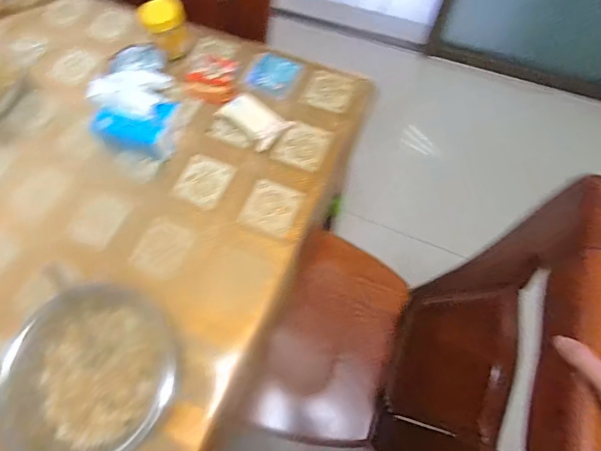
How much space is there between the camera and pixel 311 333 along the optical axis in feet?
2.905

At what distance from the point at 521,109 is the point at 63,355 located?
189.9 cm

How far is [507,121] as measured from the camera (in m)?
1.838

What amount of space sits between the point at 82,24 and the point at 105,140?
0.359m

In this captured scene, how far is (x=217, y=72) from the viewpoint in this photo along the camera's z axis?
0.705 metres

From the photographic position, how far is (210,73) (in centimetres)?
70.0

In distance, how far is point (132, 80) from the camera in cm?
61.9

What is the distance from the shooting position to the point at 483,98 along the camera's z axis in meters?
1.830

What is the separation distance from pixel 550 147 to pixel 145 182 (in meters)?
1.755

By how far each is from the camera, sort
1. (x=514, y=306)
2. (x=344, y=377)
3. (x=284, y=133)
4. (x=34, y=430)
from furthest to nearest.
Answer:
(x=344, y=377), (x=284, y=133), (x=514, y=306), (x=34, y=430)

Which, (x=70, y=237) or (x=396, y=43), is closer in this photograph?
(x=70, y=237)

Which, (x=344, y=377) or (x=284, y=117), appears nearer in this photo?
(x=284, y=117)

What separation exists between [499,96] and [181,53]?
1.534 m

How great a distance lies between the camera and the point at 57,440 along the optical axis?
1.542 feet

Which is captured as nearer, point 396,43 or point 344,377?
point 344,377

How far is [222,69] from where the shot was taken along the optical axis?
0.711 m

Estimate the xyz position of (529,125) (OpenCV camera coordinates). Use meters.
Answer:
(0.981, -0.442, 1.794)

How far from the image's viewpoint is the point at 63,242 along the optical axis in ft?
1.848

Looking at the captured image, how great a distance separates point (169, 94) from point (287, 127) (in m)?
0.217

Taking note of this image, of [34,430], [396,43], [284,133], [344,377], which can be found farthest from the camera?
[396,43]

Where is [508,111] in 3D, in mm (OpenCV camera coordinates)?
(907, -507, 1812)

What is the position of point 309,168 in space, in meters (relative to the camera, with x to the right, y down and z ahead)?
(0.013, -0.093, 0.645)

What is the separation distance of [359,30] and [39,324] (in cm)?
187.8
